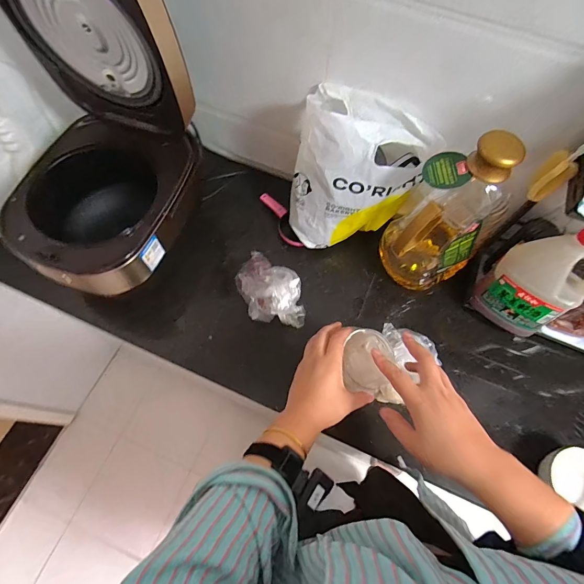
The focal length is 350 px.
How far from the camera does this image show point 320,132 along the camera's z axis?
1.983 ft

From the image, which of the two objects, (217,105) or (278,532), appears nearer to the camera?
(278,532)

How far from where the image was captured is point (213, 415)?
1332 mm

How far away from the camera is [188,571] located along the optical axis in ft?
0.946

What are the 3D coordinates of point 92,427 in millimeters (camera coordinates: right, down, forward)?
(-752, 511, 1326)

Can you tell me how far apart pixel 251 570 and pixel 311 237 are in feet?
1.935

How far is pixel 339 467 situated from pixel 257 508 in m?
1.100

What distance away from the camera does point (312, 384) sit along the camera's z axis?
1.608 feet

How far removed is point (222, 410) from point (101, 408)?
46.7cm

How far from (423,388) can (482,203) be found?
31.6 cm

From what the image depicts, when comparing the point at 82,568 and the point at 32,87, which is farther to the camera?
the point at 82,568

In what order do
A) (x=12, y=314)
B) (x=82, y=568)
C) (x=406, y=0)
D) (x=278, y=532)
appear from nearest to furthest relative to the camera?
(x=278, y=532)
(x=406, y=0)
(x=12, y=314)
(x=82, y=568)

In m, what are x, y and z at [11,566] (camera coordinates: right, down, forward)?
(-0.914, 0.896, 1.144)

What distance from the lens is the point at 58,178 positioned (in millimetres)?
648

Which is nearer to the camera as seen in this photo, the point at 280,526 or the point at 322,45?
the point at 280,526

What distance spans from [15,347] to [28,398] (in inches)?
7.42

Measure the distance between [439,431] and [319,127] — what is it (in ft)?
1.629

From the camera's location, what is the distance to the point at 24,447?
4.163 ft

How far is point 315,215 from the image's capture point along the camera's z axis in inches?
28.73

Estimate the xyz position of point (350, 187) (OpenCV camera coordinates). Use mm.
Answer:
(109, -195, 657)

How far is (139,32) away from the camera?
46.6 centimetres

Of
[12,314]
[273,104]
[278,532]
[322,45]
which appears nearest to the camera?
[278,532]

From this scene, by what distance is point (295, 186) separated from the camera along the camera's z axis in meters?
0.727
